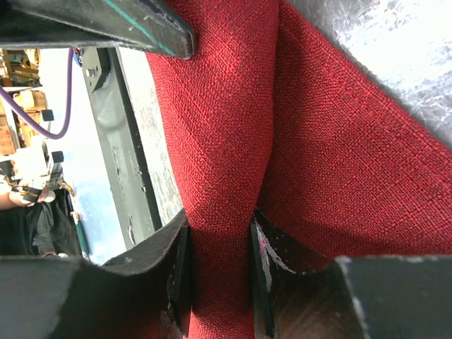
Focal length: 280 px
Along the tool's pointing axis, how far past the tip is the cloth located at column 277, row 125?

0.4 in in the pointing direction.

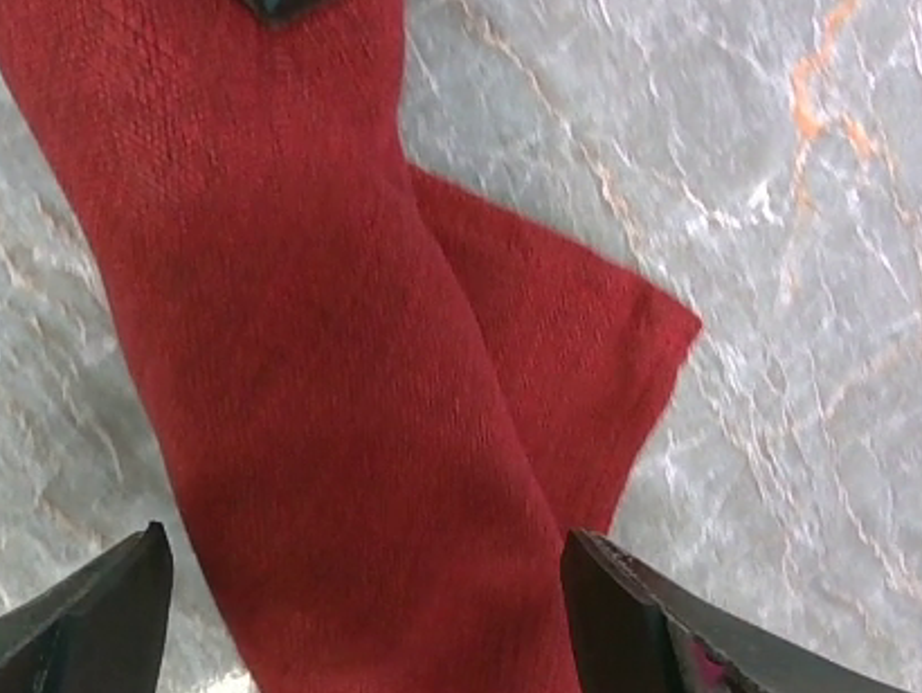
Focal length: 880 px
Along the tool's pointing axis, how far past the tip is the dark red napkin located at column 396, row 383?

0.7 in in the pointing direction.

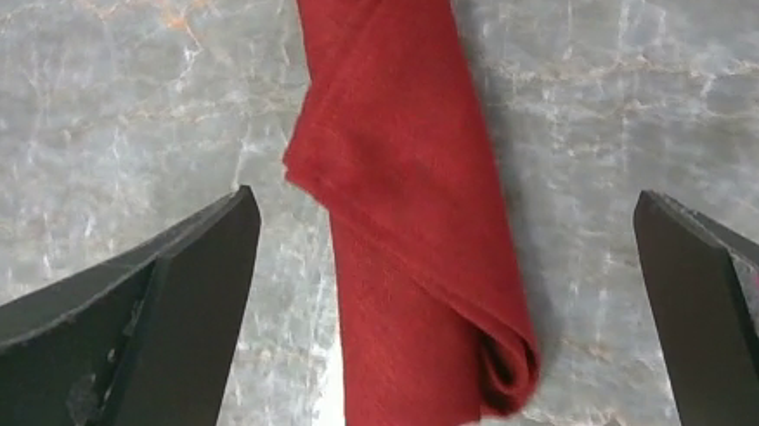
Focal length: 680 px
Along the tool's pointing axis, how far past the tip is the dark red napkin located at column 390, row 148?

3.6 in in the pointing direction.

